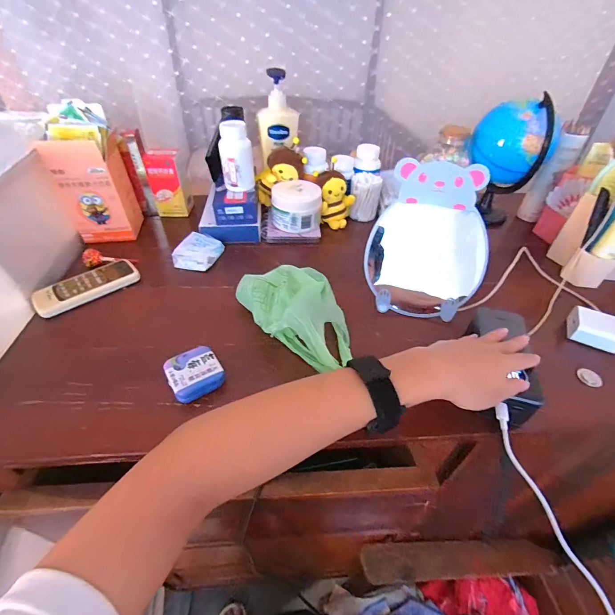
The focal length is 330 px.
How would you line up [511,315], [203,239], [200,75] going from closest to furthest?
[511,315], [203,239], [200,75]

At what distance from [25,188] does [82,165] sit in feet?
0.279

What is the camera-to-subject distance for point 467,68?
2.185 feet

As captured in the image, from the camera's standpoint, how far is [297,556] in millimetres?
1058

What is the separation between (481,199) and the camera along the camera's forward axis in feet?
2.176

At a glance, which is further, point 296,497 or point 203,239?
point 203,239

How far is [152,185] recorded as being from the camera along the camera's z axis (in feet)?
2.003

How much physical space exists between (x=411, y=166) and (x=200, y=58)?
489mm

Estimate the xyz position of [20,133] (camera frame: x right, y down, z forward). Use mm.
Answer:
(-481, -291, 550)

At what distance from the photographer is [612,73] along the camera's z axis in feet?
2.277

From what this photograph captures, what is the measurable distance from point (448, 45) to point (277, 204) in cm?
47.2

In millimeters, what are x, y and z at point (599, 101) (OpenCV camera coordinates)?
(644, -454, 723)

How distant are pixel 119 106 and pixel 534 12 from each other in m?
0.805

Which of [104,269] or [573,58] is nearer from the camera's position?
[104,269]

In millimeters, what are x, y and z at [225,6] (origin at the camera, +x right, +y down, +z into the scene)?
(-144, -526, 574)

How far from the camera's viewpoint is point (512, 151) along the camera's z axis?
0.562m

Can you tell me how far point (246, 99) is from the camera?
0.668 metres

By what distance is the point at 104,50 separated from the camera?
605mm

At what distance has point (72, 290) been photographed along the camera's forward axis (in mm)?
457

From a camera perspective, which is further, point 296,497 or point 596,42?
point 596,42

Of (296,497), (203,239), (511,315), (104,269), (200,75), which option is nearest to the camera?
(296,497)

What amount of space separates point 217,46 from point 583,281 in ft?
2.481

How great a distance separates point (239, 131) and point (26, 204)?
1.043ft
